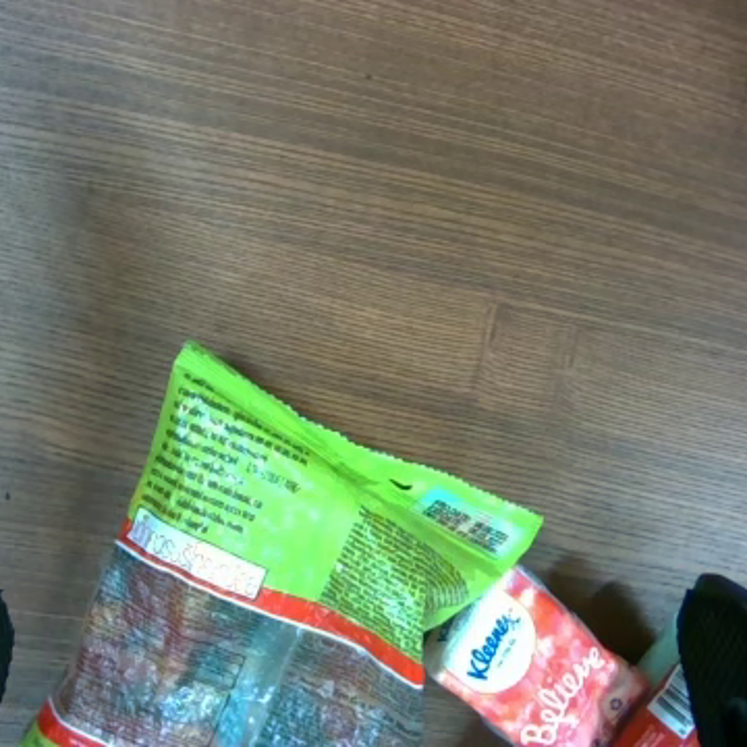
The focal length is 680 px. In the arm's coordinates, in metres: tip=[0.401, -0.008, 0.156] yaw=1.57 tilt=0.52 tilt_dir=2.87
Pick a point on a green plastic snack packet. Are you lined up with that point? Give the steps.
Green plastic snack packet: pixel (308, 546)
Where the gripper would land: (286, 492)
Offset right in the image ≈ 0.007 m
Offset up in the image ≈ -0.018 m
Image right, in the arm's axes = (cos(yaw), sin(yaw)) = (cos(1.57), sin(1.57)) = (0.001, 1.000)
Image up, in the arm's axes = (-sin(yaw), cos(yaw)) = (-1.000, 0.001)
Move = offset right · image right + offset up · image up = 0.007 · (0.001, 1.000) + (-0.018) · (-1.000, 0.001) = (0.018, 0.007) m
New position = tip + move = (0.401, -0.008) + (0.018, 0.007) = (0.419, -0.001) m
Distance to move = √(0.018² + 0.007²) = 0.019 m
Lined up (within 0.02 m)? 0.019 < 0.02, so yes
